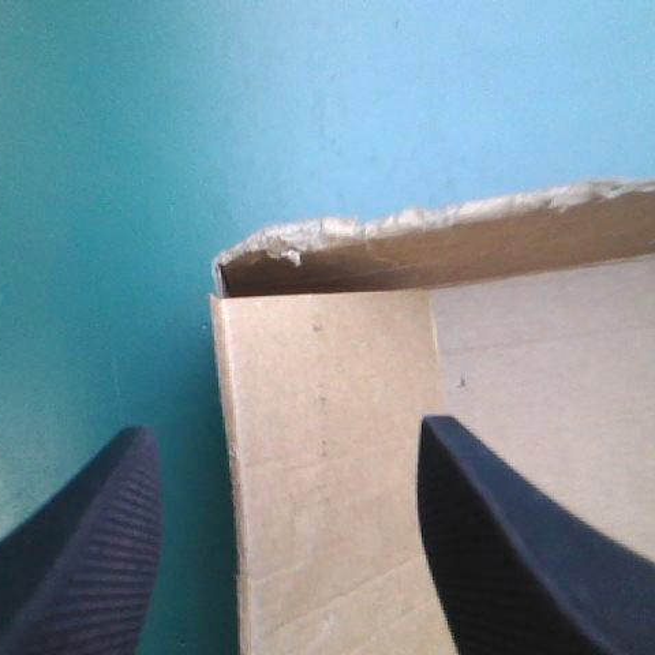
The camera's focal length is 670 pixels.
measured fingertip distance to the box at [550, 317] (centimetres) = 20.9
